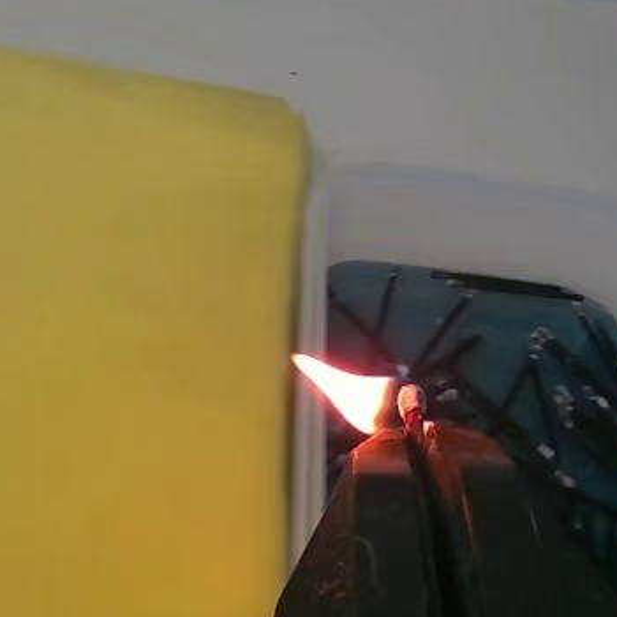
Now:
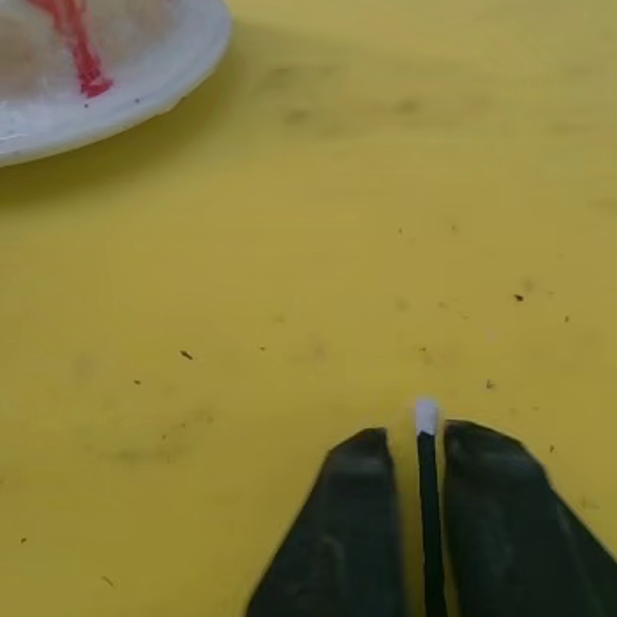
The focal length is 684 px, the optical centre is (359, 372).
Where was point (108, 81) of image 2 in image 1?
out of view
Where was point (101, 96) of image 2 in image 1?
out of view
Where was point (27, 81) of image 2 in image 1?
out of view
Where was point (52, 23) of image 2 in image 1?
out of view
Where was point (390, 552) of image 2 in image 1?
on the gripper
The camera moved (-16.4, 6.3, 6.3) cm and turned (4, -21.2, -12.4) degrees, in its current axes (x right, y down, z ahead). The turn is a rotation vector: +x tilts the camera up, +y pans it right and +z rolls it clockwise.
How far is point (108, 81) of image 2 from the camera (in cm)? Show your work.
In image 1: out of view, so can't triangulate
Depth ≈ 14.8 cm
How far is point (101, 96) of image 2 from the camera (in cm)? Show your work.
In image 1: out of view, so can't triangulate
Depth ≈ 14.6 cm
